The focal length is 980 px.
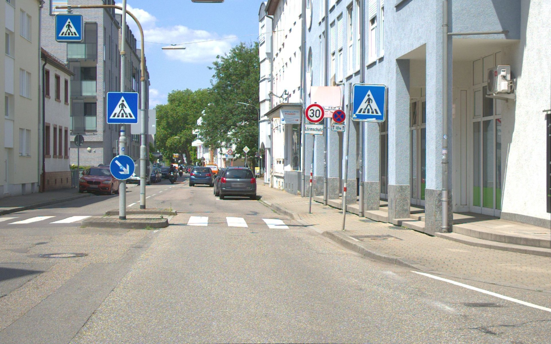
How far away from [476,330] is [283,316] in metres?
1.97

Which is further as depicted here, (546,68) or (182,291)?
(546,68)

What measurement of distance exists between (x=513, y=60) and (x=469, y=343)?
1303 cm

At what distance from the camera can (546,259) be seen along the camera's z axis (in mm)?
15369

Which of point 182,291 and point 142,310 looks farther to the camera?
point 182,291

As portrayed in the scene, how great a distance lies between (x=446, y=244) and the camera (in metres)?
18.2

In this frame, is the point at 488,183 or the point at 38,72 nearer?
the point at 488,183

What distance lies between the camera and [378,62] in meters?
27.4

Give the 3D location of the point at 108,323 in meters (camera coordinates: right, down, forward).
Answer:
(-1.60, 1.50, 9.57)

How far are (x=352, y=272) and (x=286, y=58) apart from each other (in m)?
45.4

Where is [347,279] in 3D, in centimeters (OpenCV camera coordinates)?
(102, 153, 1356)

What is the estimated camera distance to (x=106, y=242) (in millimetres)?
19078

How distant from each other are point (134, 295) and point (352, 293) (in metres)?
2.65

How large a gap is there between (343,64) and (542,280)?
21947mm

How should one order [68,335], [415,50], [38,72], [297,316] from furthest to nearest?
1. [38,72]
2. [415,50]
3. [297,316]
4. [68,335]

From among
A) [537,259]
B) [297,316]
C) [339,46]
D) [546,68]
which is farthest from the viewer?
[339,46]

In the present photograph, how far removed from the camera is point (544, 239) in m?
16.5

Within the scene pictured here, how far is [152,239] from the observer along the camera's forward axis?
20250mm

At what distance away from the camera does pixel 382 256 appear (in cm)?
1640

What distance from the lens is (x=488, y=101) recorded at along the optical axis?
2319 cm

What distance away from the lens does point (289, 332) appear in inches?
360

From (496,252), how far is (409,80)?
7676mm

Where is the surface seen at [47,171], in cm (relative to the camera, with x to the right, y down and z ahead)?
(-1143, 17, 4966)
